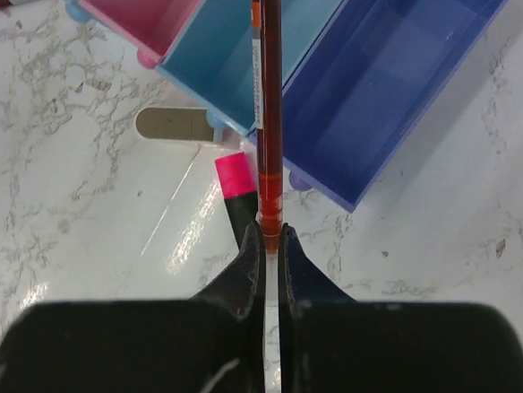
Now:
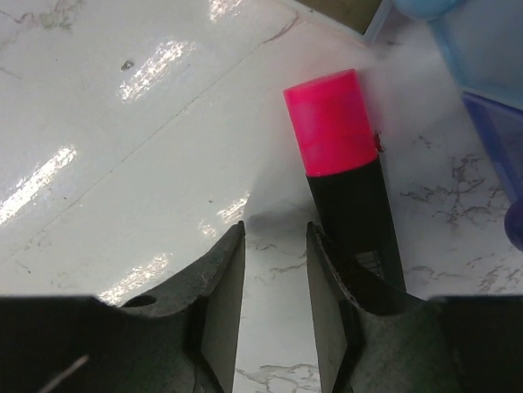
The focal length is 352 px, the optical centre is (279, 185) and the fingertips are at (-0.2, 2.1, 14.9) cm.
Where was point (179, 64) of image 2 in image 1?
[162, 182]
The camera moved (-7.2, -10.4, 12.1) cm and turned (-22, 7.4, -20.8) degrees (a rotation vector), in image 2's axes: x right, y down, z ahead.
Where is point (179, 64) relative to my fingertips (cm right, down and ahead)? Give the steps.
In image 1: (162, 182)
Lens distortion: small
Corrected for the turn = (162, 182) rotated by (22, -7.4, 20.8) degrees = (131, -22)
Disparity in y = -22 - 64 = -86 px
Pixels from centre = -22 - 185 = -207 px
Depth = (focal length × move down - pixels from centre × move ahead) / disparity = (352 × (-10.4) - (-207) × 12.1) / (-86) = (-3660.8 - (-2504.7)) / (-86) = -1156.1 / (-86) = 13.4 cm
Right of the camera = (x - centre x) × depth / focal length = (179 - 279) × 13.4 / 352 = -3.8 cm
Down from the camera = (y - centre y) × depth / focal length = (64 - 185) × 13.4 / 352 = -4.6 cm
From the fingertips = (right, down, depth) - fingertips = (-3.8, -4.6, 13.4) - (-0.2, 2.1, 14.9) = (-3.6, -6.7, -1.5) cm
If I closed now, would that point be between the fingertips? no
